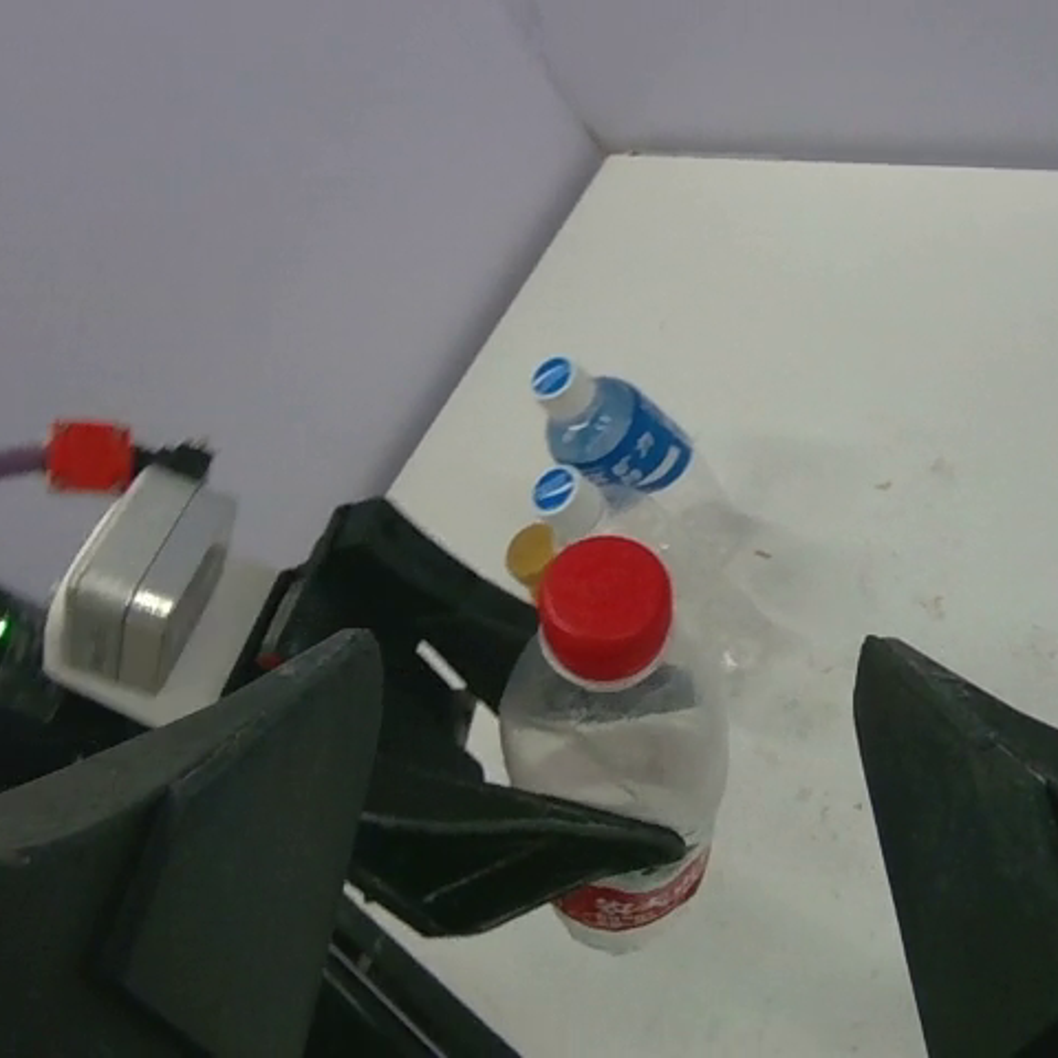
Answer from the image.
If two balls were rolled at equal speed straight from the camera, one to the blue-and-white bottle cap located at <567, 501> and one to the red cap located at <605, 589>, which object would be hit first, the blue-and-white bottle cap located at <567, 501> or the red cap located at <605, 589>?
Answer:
the red cap
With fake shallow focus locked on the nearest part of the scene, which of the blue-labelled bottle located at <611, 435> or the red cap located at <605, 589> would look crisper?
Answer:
the red cap
